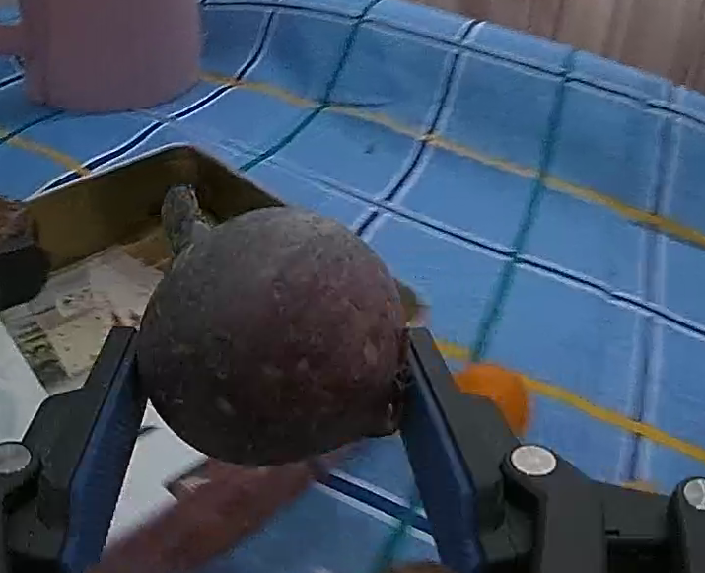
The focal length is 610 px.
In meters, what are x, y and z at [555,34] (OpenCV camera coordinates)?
(0.570, -0.652, 1.472)

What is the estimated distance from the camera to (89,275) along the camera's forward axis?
0.259 m

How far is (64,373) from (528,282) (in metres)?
0.217

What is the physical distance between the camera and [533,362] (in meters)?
0.257

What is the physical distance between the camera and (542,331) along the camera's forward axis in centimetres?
27.2

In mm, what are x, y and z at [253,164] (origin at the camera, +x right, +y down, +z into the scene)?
(-57, -71, 343)

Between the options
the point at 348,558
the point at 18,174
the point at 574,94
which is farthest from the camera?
the point at 574,94

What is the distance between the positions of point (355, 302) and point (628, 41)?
6.650 feet

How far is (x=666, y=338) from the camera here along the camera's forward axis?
27.4cm

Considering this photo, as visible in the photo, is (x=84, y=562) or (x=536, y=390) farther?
(x=536, y=390)

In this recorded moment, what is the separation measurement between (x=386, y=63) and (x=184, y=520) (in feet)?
1.120

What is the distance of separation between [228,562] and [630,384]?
182 mm

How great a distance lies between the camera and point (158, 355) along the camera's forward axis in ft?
0.333

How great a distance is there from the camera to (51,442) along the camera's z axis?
8.2cm

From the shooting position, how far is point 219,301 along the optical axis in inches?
3.80

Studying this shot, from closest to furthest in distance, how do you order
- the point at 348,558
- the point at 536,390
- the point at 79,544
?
the point at 79,544 < the point at 348,558 < the point at 536,390

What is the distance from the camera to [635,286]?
0.300 metres

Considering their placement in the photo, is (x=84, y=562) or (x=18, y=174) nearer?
(x=84, y=562)

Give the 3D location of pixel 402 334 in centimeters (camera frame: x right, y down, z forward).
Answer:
(0.9, 0.9, 10.9)

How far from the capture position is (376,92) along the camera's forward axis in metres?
0.400

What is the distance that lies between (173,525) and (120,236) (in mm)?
171

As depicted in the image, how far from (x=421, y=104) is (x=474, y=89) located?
38mm

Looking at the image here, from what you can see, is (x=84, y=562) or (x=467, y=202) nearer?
(x=84, y=562)
